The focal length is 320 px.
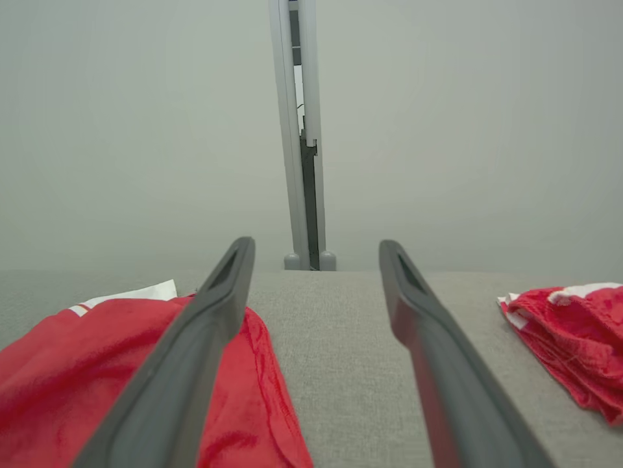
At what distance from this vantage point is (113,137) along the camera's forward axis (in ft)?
2.295

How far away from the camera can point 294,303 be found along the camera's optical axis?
35.9 cm

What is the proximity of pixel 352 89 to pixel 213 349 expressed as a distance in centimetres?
61.9

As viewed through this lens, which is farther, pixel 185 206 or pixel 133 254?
pixel 133 254

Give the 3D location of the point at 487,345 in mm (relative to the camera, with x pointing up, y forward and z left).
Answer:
(-100, 278, -158)

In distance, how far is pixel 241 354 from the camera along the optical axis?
28.0 centimetres

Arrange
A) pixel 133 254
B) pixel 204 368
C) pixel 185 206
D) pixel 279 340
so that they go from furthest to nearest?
pixel 133 254 > pixel 185 206 > pixel 279 340 > pixel 204 368

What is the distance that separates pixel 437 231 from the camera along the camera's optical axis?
0.688 m

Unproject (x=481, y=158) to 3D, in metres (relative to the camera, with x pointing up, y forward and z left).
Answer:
(0.150, 0.613, -0.336)

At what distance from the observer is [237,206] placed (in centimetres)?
72.3

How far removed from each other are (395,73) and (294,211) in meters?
0.342

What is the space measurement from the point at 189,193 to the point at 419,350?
729mm

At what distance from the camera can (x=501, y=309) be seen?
12.81 inches

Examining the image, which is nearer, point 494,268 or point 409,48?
point 409,48

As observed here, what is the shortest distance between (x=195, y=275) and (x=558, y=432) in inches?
16.54

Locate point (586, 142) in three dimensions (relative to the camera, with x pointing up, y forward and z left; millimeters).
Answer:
(173, 570, -521)

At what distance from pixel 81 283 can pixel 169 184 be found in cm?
33.1

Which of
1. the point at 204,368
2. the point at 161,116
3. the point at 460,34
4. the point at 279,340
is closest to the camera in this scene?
the point at 204,368

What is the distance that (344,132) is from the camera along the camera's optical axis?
2.092 ft

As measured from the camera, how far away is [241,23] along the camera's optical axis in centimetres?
57.9

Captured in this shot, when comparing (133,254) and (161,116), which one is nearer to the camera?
(161,116)

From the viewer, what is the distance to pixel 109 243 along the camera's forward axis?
812 mm

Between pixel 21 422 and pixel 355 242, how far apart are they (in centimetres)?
61.9
